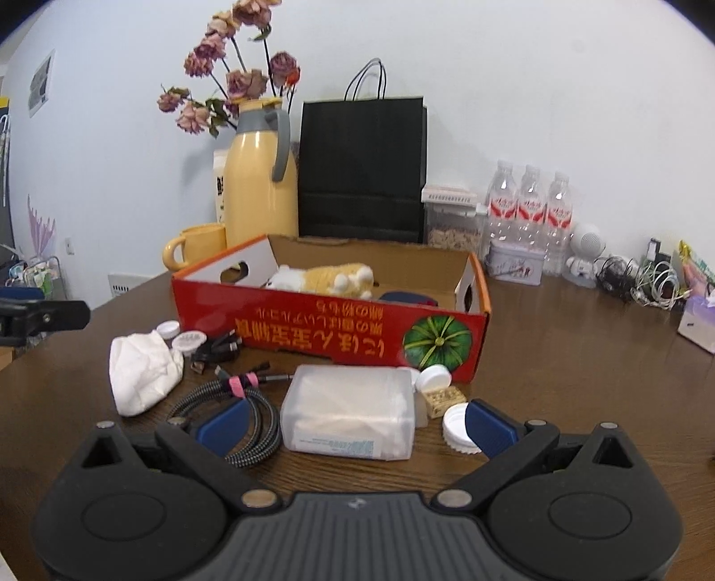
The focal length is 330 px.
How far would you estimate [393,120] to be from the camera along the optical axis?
20.76 inches

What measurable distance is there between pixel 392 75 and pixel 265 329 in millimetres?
627

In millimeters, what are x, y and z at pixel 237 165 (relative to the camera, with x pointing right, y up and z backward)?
(-204, 270, -497)

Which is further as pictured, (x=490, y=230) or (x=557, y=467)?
(x=490, y=230)

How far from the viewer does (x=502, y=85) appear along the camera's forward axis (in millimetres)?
517

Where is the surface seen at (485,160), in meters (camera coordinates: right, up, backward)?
(0.269, 0.343, -0.606)

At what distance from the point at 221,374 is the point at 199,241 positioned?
0.384 meters

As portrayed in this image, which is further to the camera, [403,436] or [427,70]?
[427,70]

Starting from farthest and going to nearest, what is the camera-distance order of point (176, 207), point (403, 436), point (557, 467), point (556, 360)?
point (176, 207)
point (556, 360)
point (403, 436)
point (557, 467)

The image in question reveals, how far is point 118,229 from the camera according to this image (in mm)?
993

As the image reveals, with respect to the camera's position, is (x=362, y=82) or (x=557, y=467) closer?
(x=557, y=467)

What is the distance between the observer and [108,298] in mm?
1168

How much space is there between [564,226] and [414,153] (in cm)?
33.4

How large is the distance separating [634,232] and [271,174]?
0.784m

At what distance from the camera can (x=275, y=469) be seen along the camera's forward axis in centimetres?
19.8

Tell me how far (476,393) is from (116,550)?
280 millimetres

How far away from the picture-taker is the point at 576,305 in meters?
0.476

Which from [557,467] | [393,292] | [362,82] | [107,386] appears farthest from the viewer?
[362,82]

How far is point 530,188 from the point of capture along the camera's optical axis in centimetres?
57.9

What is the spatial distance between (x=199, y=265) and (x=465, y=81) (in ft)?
2.073

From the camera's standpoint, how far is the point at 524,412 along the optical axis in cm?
24.9

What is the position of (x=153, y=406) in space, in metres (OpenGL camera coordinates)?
(-0.175, -0.071, -0.241)

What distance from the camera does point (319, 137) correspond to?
0.587m
